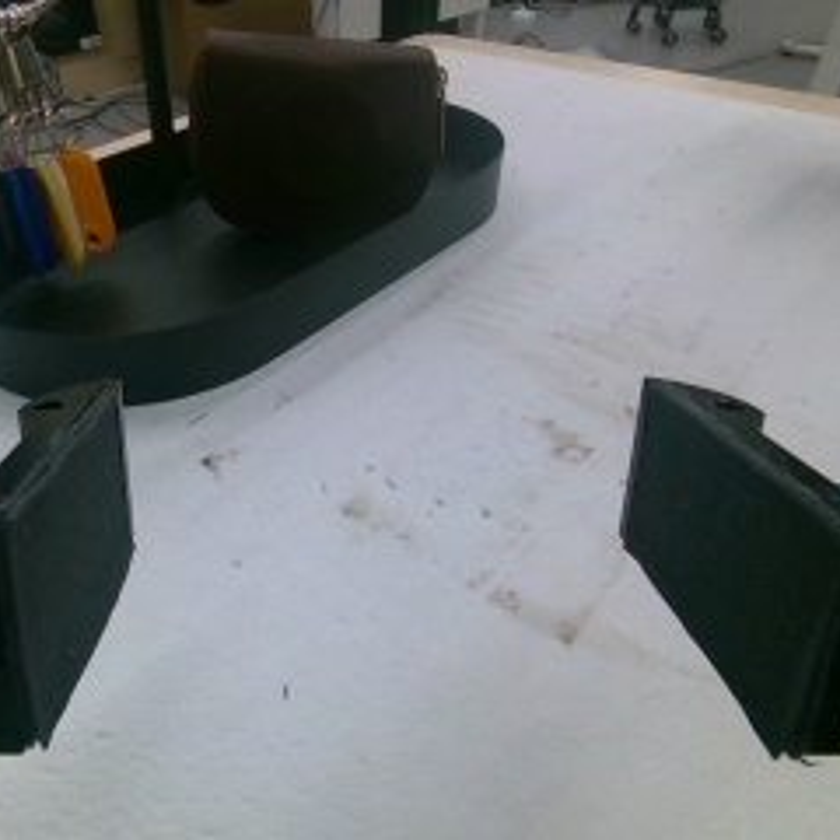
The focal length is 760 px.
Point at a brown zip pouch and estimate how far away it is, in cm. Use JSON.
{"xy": [313, 131], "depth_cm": 32.4}
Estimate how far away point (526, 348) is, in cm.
29.3
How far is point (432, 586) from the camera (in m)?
0.207
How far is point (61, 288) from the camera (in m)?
0.336
